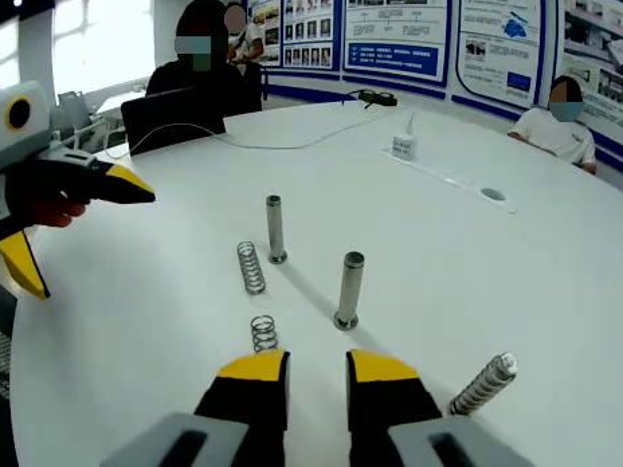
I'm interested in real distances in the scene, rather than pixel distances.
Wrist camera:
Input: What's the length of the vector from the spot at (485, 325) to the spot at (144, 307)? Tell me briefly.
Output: It comes to 26.2cm.
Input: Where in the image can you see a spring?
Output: (484, 384)
